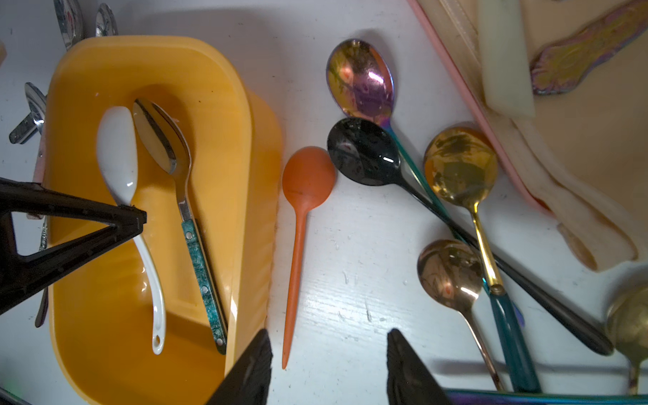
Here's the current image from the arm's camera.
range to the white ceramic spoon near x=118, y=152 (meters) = 0.154
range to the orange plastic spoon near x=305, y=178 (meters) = 0.174
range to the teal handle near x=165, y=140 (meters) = 0.197
